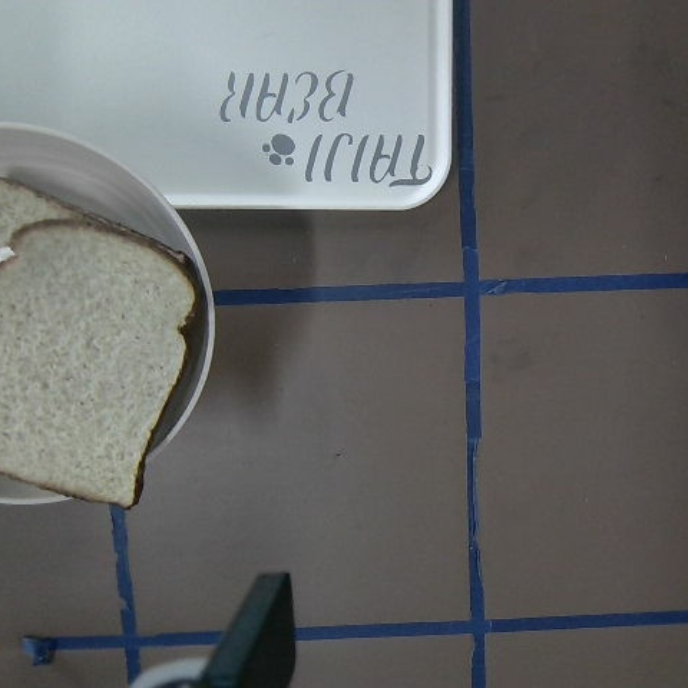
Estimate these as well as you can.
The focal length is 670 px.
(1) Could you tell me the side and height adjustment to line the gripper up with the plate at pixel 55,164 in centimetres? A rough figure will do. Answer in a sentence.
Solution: The sideways and vertical offset from the gripper's axis to the plate at pixel 55,164 is 21 cm left and 13 cm up.
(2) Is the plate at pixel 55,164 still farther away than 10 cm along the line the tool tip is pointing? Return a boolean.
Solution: true
